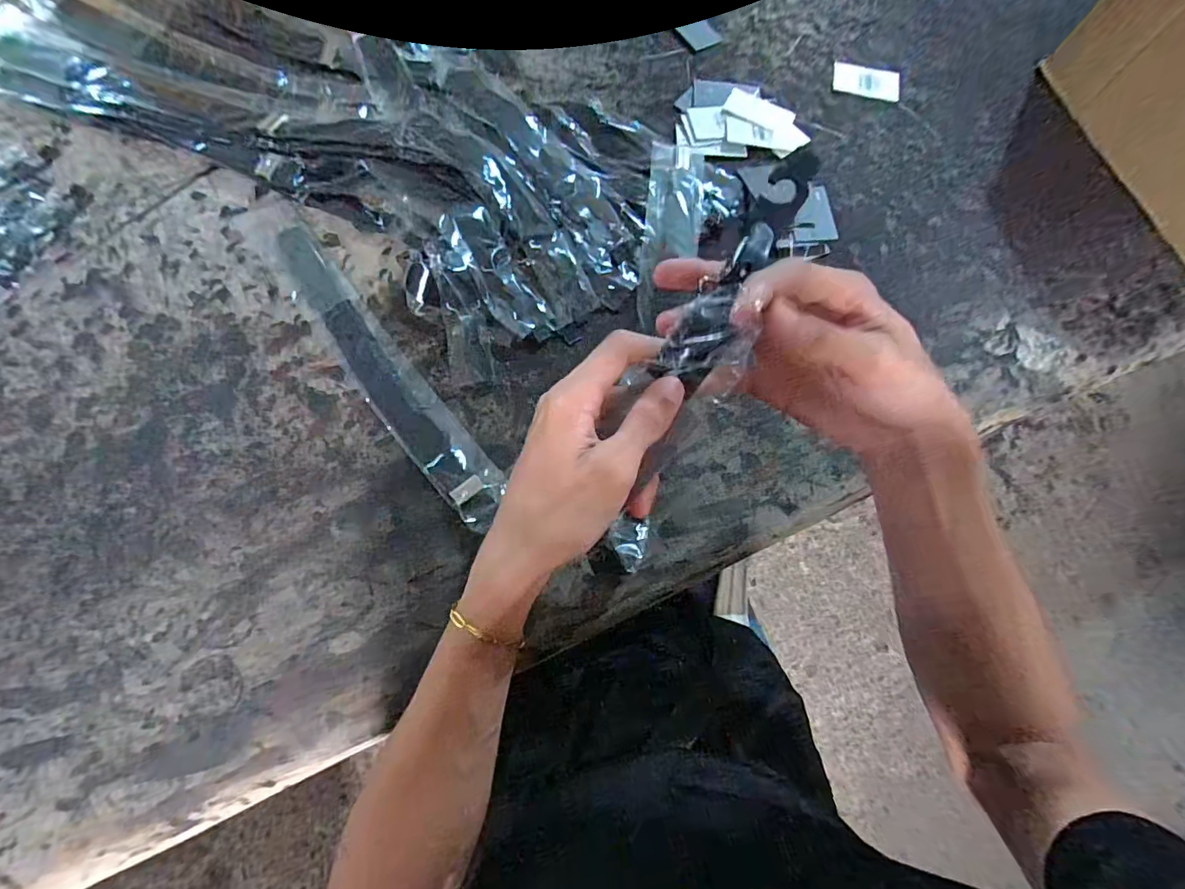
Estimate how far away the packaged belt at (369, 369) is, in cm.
45.5
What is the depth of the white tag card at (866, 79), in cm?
55.5
